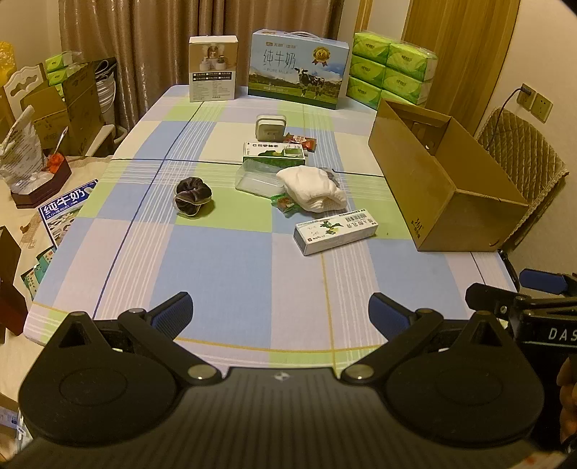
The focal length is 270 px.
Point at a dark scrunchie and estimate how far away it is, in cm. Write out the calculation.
Position in the image: (193, 197)
Opposite edges: (176, 211), (204, 182)
Span in pixels = √((204 − 176)² + (211 − 182)²) = 40 px
Real span ≈ 6.1 cm
Depth = focal length × real span ÷ span in pixels = 270 × 6.1 ÷ 40 = 41.2 cm
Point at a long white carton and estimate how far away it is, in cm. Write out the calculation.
Position in the image: (335, 231)
Opposite edges: (331, 215), (340, 246)
Span in pixels = √((340 − 331)² + (246 − 215)²) = 32 px
Real span ≈ 4.6 cm
Depth = focal length × real span ÷ span in pixels = 270 × 4.6 ÷ 32 = 38.8 cm
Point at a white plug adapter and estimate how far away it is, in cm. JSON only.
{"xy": [271, 126], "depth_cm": 52.7}
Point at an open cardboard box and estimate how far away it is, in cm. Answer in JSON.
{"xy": [444, 180], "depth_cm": 32.6}
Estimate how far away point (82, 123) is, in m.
0.938
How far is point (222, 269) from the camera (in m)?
0.339
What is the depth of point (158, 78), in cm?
138.2
